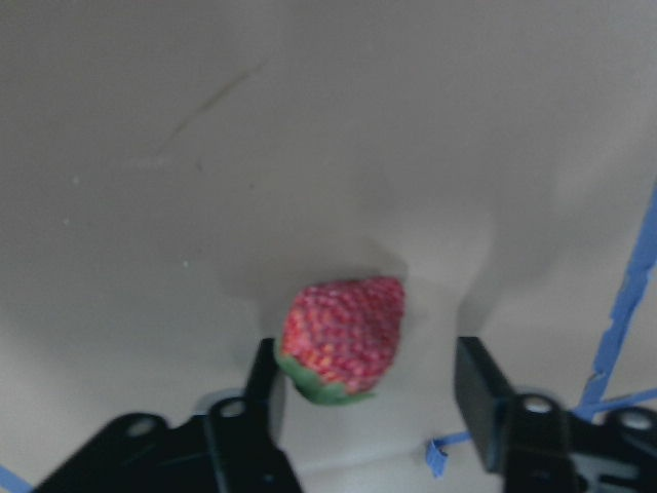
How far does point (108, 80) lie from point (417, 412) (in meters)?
0.160

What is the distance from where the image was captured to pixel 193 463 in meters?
0.099

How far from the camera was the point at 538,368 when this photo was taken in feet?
0.600

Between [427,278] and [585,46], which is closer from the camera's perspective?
[585,46]

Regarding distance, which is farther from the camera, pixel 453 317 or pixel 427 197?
pixel 453 317

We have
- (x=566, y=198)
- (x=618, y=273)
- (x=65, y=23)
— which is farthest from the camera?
(x=618, y=273)

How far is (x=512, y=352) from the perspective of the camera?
6.81 inches

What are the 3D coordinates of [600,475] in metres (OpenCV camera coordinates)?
(0.054, 0.047, 0.097)

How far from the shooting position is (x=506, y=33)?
9.4 cm

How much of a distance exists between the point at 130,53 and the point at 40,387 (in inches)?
4.51

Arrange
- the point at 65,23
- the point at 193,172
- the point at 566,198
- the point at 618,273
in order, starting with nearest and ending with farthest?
1. the point at 65,23
2. the point at 193,172
3. the point at 566,198
4. the point at 618,273

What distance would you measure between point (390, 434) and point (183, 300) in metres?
0.116

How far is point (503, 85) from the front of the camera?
0.102m

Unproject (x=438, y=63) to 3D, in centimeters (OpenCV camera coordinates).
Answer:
(2.1, -3.7, 9.7)

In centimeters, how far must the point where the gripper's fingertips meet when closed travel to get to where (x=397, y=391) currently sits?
2.9

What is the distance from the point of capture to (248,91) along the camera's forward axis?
0.095 metres

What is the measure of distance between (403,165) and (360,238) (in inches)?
0.93

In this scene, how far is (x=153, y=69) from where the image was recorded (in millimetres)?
90

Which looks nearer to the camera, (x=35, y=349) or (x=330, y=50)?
(x=330, y=50)

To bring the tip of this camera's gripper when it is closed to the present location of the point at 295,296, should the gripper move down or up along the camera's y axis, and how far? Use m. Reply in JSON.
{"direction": "up", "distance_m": 0.024}

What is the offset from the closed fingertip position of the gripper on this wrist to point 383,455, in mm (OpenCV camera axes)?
(10, 56, 56)

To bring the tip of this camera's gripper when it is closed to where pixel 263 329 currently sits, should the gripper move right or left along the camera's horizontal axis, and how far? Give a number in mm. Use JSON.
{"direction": "left", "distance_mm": 34}

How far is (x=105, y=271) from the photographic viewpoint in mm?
122

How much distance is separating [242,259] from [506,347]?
0.333 feet

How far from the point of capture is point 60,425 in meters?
0.165

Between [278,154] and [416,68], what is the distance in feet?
0.111

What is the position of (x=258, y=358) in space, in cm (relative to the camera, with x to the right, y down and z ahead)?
(-2.2, 3.2, 13.5)
